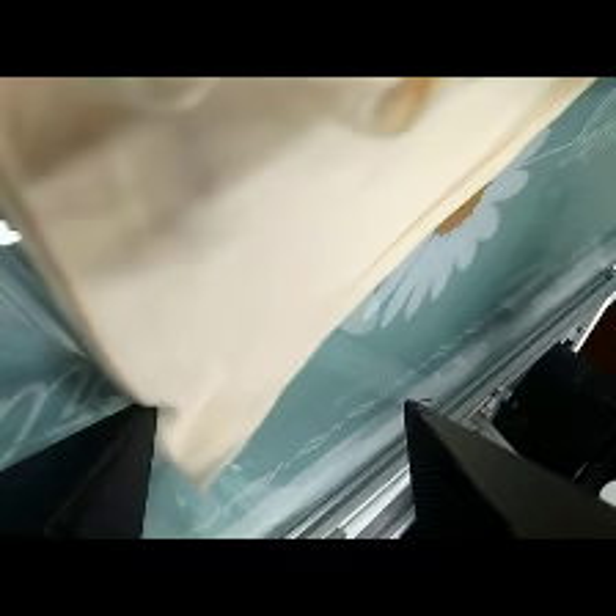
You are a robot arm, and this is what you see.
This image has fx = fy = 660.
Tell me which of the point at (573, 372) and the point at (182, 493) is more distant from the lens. point at (573, 372)
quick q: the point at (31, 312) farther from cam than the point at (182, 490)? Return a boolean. False
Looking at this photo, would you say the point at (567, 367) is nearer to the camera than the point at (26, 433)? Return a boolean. False
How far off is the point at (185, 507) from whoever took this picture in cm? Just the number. 22.1
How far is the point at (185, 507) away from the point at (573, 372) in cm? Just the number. 36.1
